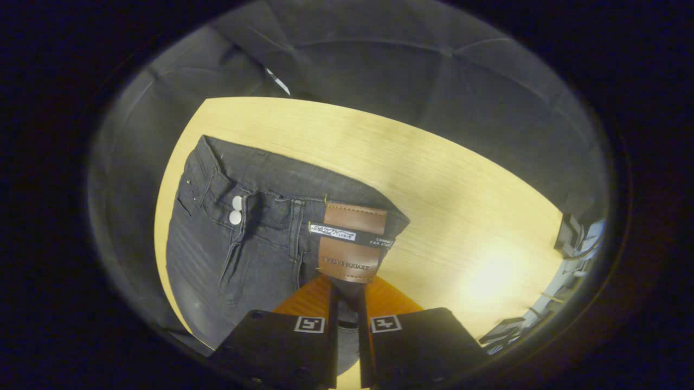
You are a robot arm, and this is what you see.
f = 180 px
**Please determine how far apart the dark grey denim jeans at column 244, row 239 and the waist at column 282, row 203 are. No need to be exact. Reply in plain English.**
The straight-line distance between the dark grey denim jeans at column 244, row 239 and the waist at column 282, row 203 is 6 cm.

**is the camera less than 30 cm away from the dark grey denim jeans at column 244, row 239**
Yes

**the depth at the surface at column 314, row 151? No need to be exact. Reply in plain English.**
The surface at column 314, row 151 is at a depth of 15 cm.

